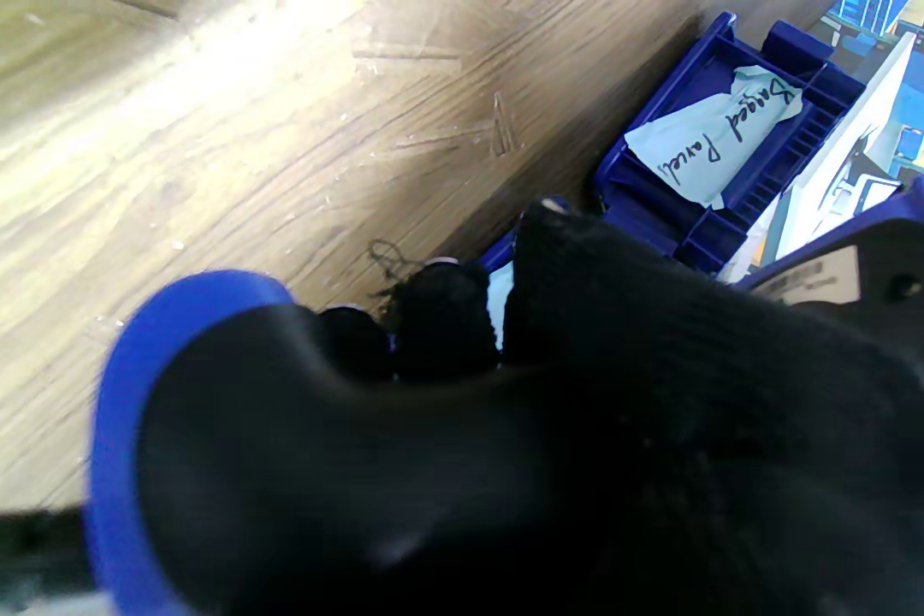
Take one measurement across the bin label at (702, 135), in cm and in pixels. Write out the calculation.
Actual size ≈ 13.1 cm
Edge pixels: (665, 182), (759, 65)
Apparent size = sqrt((759 - 665)^2 + (182 - 65)^2) = 150 px
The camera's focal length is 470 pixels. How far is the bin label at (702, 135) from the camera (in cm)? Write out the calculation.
Distance from the camera = focal length * actual size / apparent size = 470 * 13.1 / 150 = 41.0 cm
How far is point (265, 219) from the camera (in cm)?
18.3
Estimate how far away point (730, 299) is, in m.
0.081
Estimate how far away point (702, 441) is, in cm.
7.0
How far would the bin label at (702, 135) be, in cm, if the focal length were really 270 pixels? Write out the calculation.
Distance from the camera = focal length * actual size / apparent size = 270 * 13.1 / 150 = 23.6 cm
